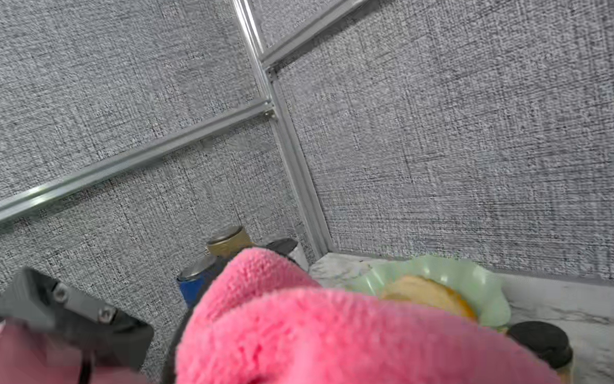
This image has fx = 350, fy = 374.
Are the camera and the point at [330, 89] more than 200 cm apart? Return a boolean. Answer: False
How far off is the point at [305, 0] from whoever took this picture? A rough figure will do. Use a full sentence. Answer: From where the picture was taken, the point at [305, 0] is about 73 cm away.
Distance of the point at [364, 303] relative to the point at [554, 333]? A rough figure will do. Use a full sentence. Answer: From the point at [554, 333] to the point at [364, 303] it is 33 cm.
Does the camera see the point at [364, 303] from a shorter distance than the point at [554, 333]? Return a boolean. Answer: True
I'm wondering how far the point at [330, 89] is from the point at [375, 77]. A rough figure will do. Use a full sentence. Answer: Measured point to point, the point at [375, 77] and the point at [330, 89] are 12 cm apart.
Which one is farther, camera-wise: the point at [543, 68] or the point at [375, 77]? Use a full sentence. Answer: Depth comparison of the point at [543, 68] and the point at [375, 77]: the farther is the point at [375, 77].
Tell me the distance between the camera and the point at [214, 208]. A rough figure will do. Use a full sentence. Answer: From where the picture was taken, the point at [214, 208] is about 76 cm away.
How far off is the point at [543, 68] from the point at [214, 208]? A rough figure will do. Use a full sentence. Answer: Taking depth into account, the point at [214, 208] and the point at [543, 68] are 59 cm apart.
